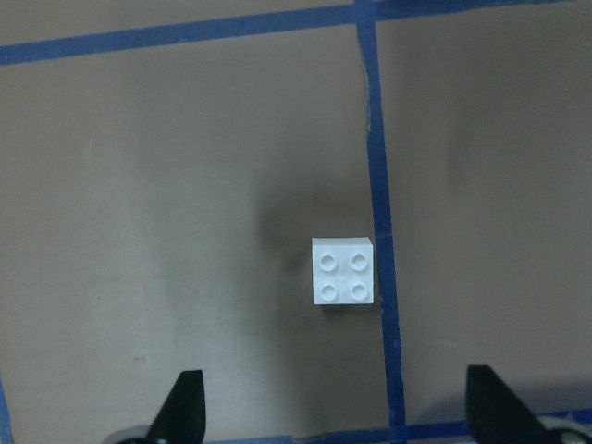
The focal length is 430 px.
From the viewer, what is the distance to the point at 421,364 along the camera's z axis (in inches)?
9.88

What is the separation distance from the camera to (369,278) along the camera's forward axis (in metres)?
0.222

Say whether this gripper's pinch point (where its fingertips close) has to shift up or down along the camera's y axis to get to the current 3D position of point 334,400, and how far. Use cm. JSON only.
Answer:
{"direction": "down", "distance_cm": 4.8}

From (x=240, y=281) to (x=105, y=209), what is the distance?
0.086 m

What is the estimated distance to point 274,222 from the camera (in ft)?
0.789

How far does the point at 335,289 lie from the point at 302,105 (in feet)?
0.324

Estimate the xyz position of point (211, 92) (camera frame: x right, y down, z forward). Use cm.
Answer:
(-4.7, -7.0, 23.0)

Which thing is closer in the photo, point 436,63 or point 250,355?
point 436,63

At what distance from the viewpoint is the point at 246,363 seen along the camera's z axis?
25.4 centimetres

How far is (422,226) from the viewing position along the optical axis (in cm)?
23.8

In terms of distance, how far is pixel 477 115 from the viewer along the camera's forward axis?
8.98 inches

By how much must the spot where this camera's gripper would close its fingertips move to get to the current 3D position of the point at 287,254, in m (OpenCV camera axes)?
(-0.019, -0.040, 0.083)

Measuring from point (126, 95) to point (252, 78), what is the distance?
0.069 metres

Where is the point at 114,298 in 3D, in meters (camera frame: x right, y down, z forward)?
(-0.107, 0.043, 0.249)

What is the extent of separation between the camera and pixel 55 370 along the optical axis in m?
0.257

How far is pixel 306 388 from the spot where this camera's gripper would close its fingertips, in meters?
0.104

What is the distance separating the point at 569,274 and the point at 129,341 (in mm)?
256

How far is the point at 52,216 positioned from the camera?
0.795ft

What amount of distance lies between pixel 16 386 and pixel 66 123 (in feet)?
0.532

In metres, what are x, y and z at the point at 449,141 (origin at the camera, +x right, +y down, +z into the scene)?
(0.081, -0.044, 0.231)

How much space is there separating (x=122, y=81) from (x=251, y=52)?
7.1 cm

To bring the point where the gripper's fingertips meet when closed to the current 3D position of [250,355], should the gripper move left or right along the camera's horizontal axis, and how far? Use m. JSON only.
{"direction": "left", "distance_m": 0.041}

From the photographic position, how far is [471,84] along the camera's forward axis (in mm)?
226
